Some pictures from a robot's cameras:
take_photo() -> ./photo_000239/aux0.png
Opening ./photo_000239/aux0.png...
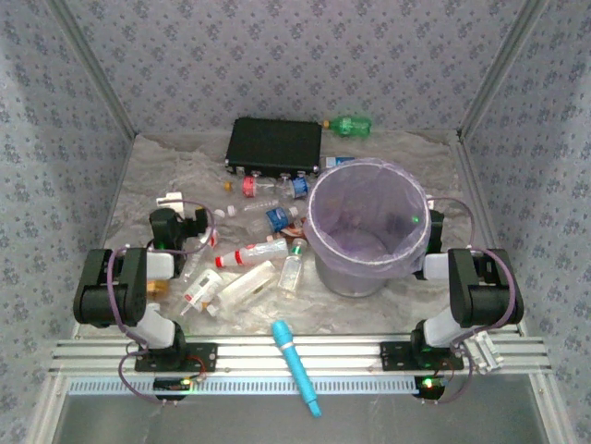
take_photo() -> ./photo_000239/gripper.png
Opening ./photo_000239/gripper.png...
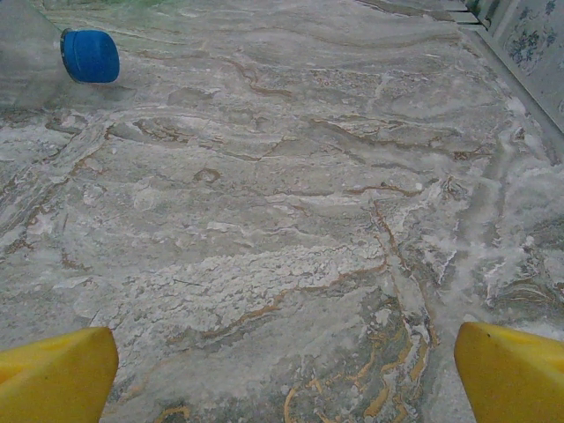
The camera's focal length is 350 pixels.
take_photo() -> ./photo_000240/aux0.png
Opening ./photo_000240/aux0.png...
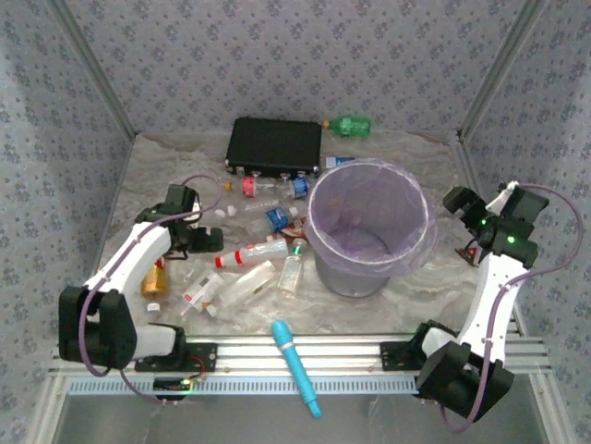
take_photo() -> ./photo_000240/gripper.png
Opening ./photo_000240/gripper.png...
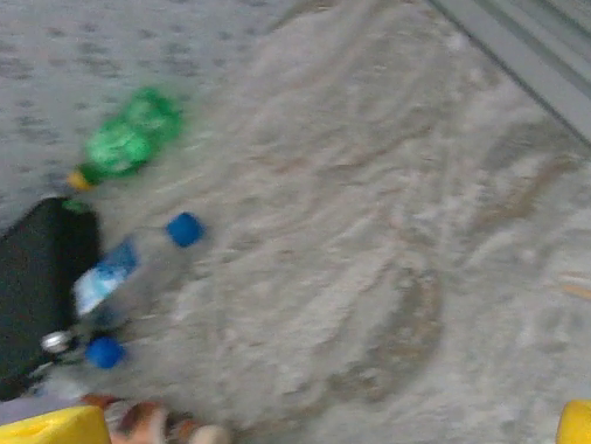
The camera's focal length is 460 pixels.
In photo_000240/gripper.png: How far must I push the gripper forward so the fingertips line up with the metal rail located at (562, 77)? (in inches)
10.9 inches
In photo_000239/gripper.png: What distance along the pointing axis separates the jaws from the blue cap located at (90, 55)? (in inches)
6.1 inches
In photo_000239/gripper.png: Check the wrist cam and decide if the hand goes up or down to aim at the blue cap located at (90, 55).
up
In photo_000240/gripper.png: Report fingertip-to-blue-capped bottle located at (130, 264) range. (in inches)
15.4 inches
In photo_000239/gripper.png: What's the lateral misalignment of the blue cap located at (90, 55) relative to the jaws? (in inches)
4.6 inches to the left
